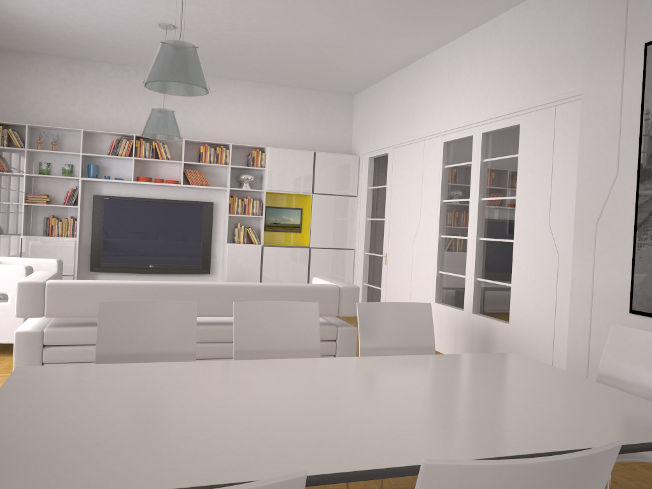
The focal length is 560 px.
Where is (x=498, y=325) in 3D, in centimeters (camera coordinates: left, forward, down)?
(-163, 533, 87)

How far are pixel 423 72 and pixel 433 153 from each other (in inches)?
43.3

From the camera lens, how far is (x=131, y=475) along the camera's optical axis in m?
1.38

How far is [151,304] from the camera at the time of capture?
113 inches

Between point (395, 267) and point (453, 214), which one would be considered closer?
point (453, 214)

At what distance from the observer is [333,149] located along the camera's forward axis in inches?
360

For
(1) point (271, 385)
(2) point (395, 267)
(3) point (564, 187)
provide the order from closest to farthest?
1. (1) point (271, 385)
2. (3) point (564, 187)
3. (2) point (395, 267)

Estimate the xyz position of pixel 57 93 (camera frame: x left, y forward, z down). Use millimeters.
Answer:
(3723, 7830, -1933)

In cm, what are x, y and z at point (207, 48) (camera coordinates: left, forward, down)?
(149, 710, -231)

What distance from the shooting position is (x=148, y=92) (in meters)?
8.21

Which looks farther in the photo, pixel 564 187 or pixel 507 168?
pixel 507 168

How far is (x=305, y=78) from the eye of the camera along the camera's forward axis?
8316mm

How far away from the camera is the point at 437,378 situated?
7.97 feet

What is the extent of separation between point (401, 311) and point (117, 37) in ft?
17.7

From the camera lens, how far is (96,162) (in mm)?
7929

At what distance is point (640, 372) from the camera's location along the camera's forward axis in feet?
8.56

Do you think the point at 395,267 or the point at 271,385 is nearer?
the point at 271,385

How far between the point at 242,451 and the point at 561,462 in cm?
84

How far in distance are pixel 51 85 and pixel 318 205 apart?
4.11 m

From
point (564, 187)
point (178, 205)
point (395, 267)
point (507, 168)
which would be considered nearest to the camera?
point (564, 187)

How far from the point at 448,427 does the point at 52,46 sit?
24.5ft

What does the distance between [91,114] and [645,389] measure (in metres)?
7.59

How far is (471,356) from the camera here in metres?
2.89
